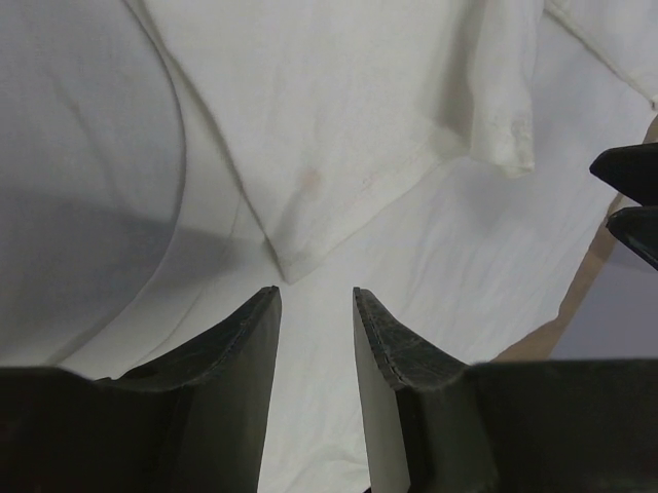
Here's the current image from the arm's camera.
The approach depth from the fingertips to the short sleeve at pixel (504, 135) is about 0.065 m.
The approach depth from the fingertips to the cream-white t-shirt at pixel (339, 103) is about 0.057 m.
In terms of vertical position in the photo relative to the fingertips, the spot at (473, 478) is further down.
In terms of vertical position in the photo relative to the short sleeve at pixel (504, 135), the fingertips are further down.
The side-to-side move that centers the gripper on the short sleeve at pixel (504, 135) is 0.080 m to the right.
